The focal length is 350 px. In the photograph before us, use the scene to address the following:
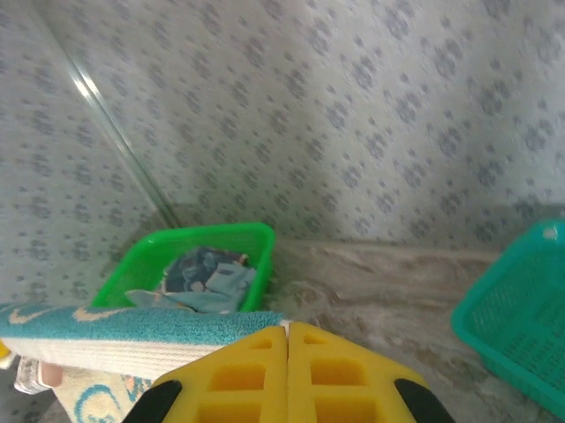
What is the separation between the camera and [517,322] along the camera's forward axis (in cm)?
51.2

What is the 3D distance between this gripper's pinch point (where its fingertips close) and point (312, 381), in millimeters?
25

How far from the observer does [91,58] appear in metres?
0.72

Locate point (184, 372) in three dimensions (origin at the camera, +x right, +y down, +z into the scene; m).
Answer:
(-0.020, 0.032, 0.068)

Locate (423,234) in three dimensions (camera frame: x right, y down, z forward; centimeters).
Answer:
(28.1, 4.6, 69.2)

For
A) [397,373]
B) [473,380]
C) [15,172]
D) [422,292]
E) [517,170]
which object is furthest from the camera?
[15,172]

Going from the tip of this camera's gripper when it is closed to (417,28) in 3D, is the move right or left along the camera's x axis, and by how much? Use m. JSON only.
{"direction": "right", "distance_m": 0.179}

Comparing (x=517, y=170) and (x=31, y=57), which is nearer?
(x=517, y=170)

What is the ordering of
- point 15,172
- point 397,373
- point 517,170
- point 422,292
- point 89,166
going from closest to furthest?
1. point 397,373
2. point 517,170
3. point 422,292
4. point 15,172
5. point 89,166

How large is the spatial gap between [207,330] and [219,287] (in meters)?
0.63

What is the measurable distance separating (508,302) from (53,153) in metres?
0.88

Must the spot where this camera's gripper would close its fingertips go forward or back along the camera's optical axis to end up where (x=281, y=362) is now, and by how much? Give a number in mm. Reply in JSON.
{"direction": "back", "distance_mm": 23}

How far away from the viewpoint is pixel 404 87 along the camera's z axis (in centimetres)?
51.8

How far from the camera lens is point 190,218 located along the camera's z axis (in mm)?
978

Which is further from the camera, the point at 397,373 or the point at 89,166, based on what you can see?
the point at 89,166

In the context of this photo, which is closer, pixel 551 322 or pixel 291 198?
pixel 551 322

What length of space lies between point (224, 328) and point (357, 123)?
0.53 m

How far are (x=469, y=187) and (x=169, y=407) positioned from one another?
0.63 m

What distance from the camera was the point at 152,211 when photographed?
37.35 inches

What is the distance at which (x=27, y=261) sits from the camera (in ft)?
2.23

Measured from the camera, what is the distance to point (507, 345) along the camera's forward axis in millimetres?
497

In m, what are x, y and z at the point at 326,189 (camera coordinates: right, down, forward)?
(0.088, -0.045, 0.713)

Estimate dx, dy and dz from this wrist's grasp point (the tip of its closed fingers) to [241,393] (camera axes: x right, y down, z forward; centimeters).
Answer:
(-0.8, -0.3, -3.3)

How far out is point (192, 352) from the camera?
11.0 centimetres

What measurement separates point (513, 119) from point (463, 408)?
408 mm

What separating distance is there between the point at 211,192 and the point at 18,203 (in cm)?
39.2

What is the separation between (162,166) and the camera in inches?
34.25
